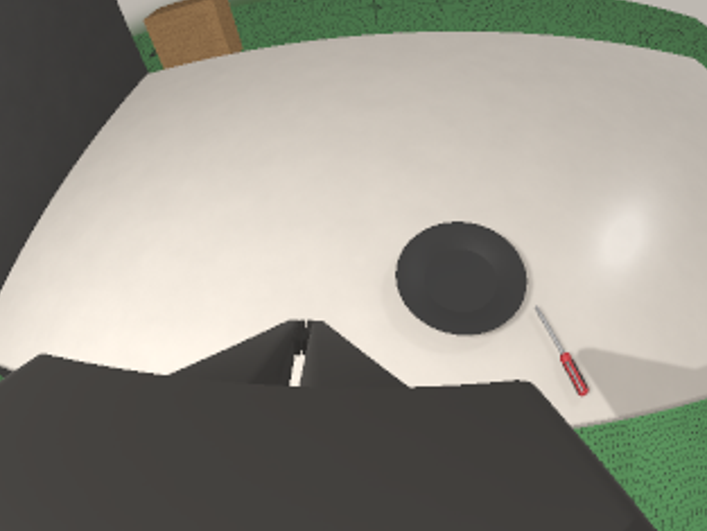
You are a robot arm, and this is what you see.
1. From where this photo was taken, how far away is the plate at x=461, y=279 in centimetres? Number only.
44.3
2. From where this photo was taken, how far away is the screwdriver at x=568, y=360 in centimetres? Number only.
35.8
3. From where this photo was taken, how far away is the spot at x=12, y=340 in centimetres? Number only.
46.2
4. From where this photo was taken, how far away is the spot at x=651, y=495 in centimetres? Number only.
80.8
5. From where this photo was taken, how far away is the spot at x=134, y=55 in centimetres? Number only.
89.8
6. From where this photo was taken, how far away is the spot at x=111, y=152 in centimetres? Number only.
72.8
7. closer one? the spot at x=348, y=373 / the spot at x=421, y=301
spot at x=348, y=373
